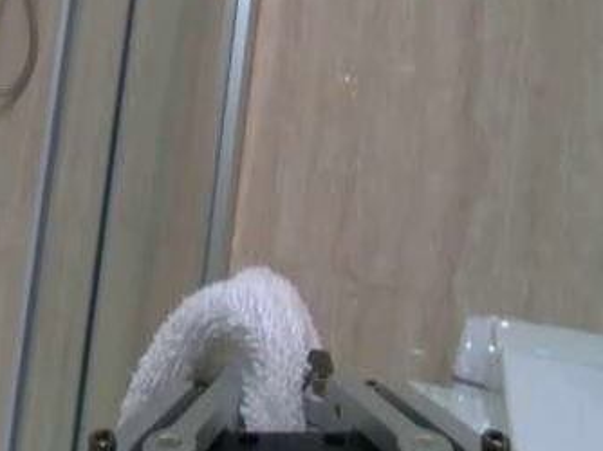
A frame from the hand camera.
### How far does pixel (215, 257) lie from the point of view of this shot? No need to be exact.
about 96 centimeters

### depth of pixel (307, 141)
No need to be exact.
about 96 centimeters

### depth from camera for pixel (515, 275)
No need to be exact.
about 90 centimeters

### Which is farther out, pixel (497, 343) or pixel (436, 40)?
pixel (436, 40)

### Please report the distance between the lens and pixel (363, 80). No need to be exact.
about 95 centimeters

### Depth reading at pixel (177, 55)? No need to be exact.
about 99 centimeters

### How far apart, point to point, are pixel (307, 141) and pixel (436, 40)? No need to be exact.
about 23 centimeters

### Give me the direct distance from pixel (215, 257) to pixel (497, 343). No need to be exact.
about 47 centimeters

